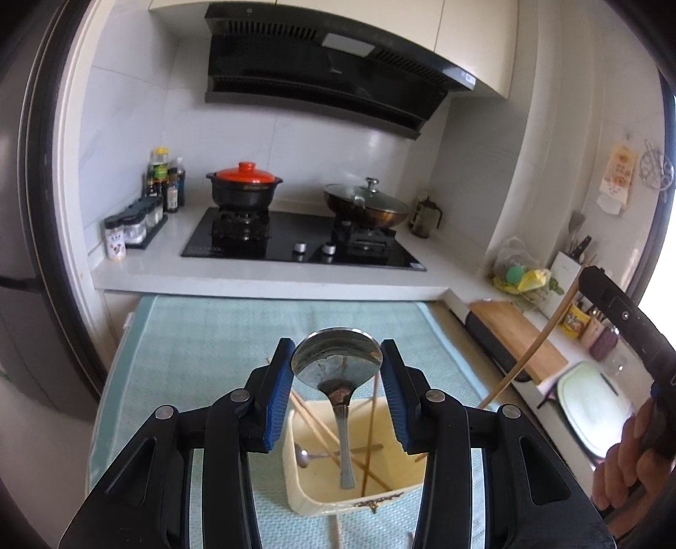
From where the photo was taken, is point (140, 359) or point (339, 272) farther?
point (339, 272)

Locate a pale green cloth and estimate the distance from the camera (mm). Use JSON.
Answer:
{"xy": [203, 321], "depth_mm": 504}

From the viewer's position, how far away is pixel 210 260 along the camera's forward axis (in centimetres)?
61.0

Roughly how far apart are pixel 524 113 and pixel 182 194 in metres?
1.353

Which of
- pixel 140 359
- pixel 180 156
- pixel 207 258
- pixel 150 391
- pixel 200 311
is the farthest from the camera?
pixel 180 156

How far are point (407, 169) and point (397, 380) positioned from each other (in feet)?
4.037

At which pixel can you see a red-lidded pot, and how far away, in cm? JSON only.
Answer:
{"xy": [245, 186], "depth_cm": 68.1}

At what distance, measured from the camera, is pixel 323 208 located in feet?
3.698

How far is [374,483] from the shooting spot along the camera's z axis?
10.98 inches

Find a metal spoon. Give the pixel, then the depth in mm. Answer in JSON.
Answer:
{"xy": [336, 371], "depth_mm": 109}

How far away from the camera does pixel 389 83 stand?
2.442ft

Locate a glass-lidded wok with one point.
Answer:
[365, 202]

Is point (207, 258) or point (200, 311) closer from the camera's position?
point (200, 311)

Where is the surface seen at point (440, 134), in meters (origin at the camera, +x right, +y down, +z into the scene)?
(0.512, -0.712, 1.071)

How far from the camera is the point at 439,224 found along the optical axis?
1122 millimetres

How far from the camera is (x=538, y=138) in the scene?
651 mm

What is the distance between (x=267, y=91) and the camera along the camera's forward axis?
2.413 ft

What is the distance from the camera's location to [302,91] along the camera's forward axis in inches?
30.12

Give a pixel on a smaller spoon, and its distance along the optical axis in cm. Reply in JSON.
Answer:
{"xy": [302, 456], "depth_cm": 25.1}

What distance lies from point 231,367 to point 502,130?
3.757 feet

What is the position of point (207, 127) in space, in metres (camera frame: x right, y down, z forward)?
(-0.505, -0.597, 0.810)

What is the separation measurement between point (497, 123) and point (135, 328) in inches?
51.83
